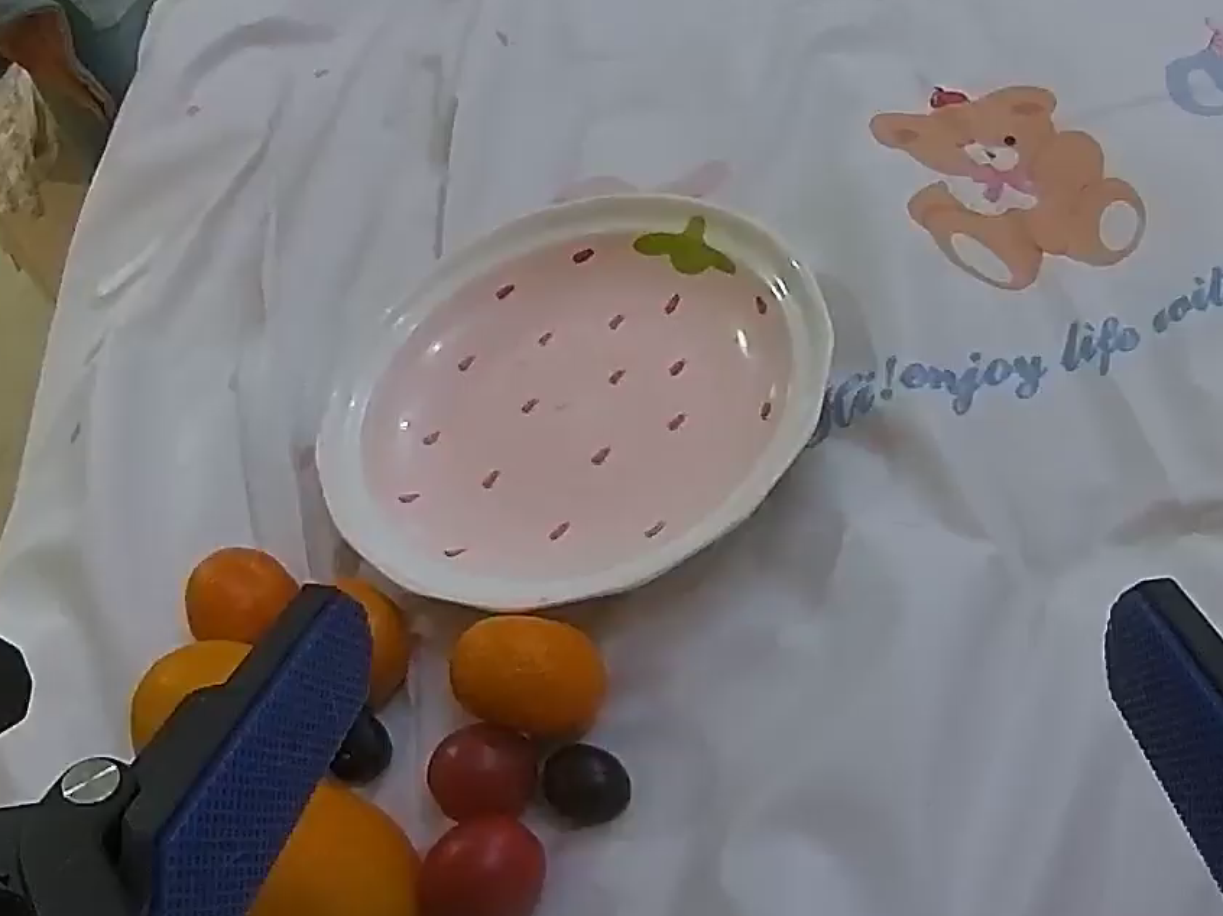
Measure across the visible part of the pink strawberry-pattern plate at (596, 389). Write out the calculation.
True size ≈ 19.5 cm
Opposite edges: (343, 533), (808, 272)
Size in pixels = √((808 − 343)² + (533 − 272)²) = 533 px
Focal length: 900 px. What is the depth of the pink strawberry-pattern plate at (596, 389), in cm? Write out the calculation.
Distance from the camera = focal length × true size / size in pixels = 900 × 19.5 / 533 = 32.9 cm
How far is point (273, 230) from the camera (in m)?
0.439
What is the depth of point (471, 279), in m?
0.381
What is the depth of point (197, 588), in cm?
25.6
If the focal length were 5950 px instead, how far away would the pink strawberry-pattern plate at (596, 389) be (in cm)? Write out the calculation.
Distance from the camera = focal length × true size / size in pixels = 5950 × 19.5 / 533 = 217.7 cm
